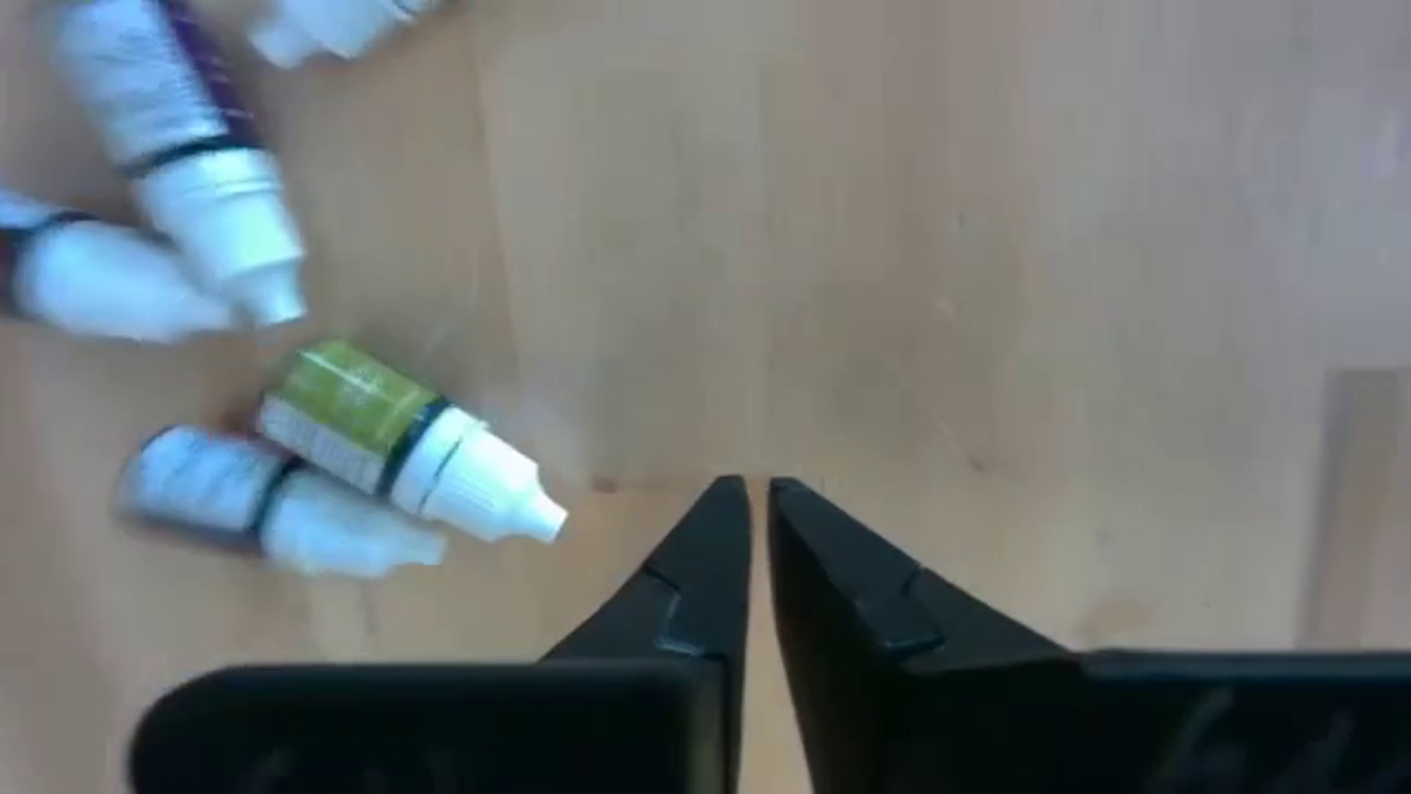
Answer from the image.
A mislabeled point sits on the white cap @ (x=468, y=486) although it was supposed to mark the white-capped dropper bottle @ (x=212, y=484). Is the mistake an offset to the right or left? -> right
Were this image turned on its side counterclockwise, would the white cap @ (x=468, y=486) be shown above or below the white-capped dropper bottle @ (x=212, y=484)? -> above
